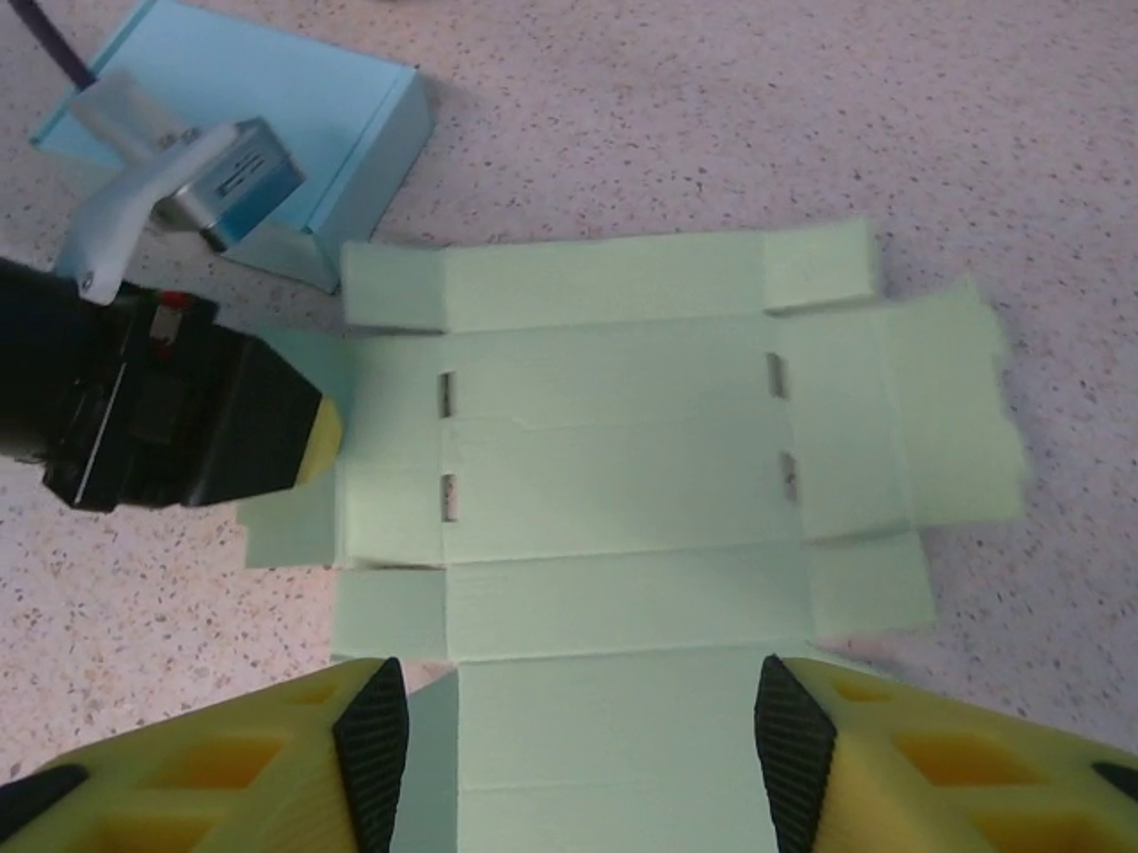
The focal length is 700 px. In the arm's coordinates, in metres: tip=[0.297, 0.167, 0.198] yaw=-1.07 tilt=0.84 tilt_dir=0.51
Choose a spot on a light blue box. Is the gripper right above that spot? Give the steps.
Light blue box: pixel (349, 114)
Spot straight below the gripper: (586, 702)
Error right in the picture ≈ -0.106 m
Error up in the picture ≈ 0.253 m
Picture right, in the arm's axes = (cos(yaw), sin(yaw)) = (cos(-1.07), sin(-1.07)) = (0.480, -0.877)
Picture up, in the arm's axes = (-sin(yaw), cos(yaw)) = (0.877, 0.480)
Move = error right · picture right + error up · picture up = -0.106 · (0.480, -0.877) + 0.253 · (0.877, 0.480) = (0.171, 0.214) m
Goal = tip + move = (0.297, 0.167) + (0.171, 0.214) = (0.468, 0.381) m
Distance to move = √(0.171² + 0.214²) = 0.274 m
Lined up (within 0.02 m)? 0.274 ≥ 0.02, so no
